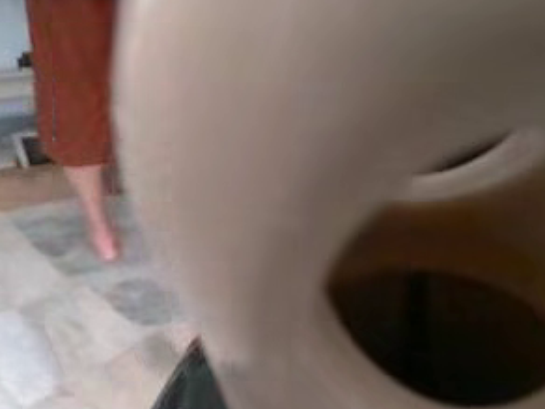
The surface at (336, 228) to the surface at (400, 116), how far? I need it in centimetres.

~0.9 cm

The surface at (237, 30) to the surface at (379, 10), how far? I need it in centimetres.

~0.9 cm

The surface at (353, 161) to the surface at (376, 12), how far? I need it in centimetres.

~1.0 cm

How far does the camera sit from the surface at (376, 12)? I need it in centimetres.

~4.9 cm

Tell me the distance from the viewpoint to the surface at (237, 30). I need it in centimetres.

~5.2 cm

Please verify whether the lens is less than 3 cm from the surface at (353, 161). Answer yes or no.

no

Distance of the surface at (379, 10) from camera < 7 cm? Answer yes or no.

yes

